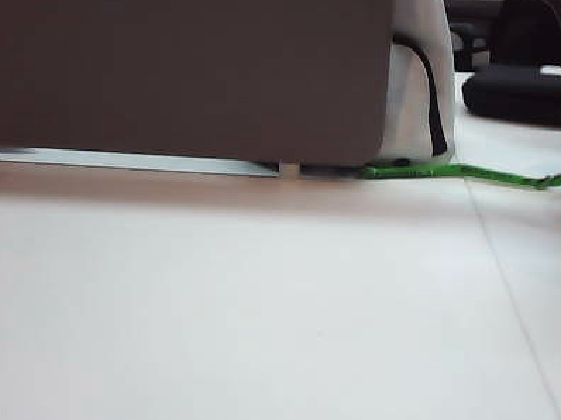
estimated 3D distance, point 247,127 to point 236,52: 7.9 centimetres
sensor-to-point 382,65 distance: 67.4 centimetres
d(point 68,97, point 382,65): 34.1 centimetres
